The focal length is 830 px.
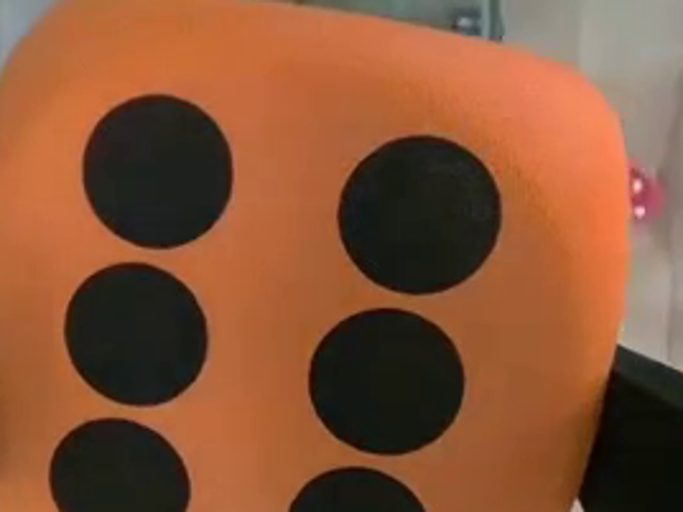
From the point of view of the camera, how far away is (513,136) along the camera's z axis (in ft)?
0.304

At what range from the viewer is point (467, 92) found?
92mm

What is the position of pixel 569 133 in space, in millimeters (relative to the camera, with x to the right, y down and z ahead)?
(24, -13, 95)

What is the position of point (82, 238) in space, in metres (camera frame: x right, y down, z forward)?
(-0.030, -0.002, 0.093)

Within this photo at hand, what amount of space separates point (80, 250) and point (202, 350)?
0.060 ft

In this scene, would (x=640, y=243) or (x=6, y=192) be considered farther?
(x=640, y=243)

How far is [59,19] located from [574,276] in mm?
66

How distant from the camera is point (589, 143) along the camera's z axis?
9.6 centimetres

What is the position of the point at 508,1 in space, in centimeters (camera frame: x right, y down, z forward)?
(5.0, -7.9, 26.6)

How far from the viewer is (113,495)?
100 millimetres

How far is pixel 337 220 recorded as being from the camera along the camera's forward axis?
3.69 inches

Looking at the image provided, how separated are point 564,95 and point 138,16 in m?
0.048

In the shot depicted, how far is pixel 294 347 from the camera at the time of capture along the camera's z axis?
9.7cm

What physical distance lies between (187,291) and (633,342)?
23.2cm

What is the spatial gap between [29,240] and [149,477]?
0.032m

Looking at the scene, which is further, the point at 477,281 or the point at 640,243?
the point at 640,243

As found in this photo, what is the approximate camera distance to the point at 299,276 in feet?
0.311

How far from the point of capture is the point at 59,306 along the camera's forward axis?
95 mm

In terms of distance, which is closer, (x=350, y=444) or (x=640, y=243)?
(x=350, y=444)

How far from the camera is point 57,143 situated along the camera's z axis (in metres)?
0.091
